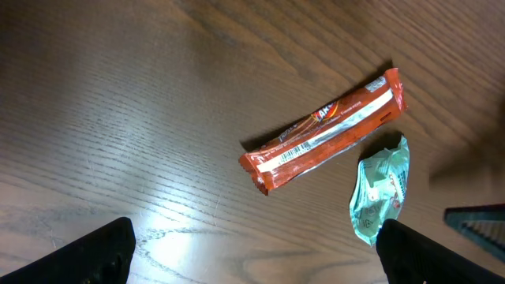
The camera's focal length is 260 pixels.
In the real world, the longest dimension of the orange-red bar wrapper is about 17.1 cm.
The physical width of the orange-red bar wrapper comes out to 4.6 cm.
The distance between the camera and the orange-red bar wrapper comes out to 24.4 cm.
